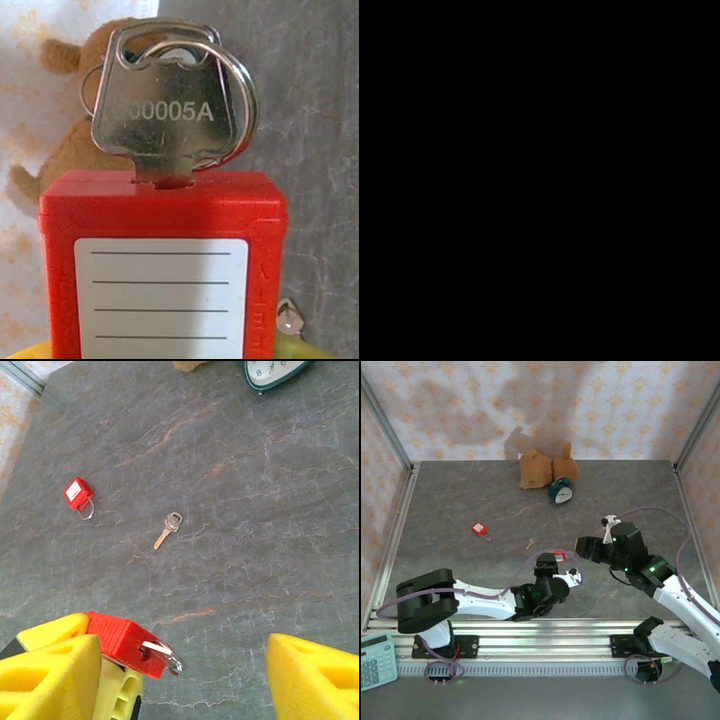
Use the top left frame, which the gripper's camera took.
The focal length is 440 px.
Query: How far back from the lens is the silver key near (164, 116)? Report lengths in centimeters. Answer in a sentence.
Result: Along the camera's viewing axis, the silver key near (164, 116) is 7.7 centimeters out.
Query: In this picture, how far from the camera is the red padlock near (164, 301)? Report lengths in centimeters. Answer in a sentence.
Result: The camera sees the red padlock near (164, 301) at a depth of 6.9 centimeters.
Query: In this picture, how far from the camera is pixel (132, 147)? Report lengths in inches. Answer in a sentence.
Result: Relative to the camera, pixel (132, 147) sits at a depth of 3.0 inches.
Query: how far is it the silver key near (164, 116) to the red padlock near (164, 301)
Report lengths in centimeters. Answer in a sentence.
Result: The distance of the silver key near (164, 116) from the red padlock near (164, 301) is about 3.1 centimeters.
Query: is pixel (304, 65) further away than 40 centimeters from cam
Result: No
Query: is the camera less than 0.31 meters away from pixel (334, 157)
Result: Yes
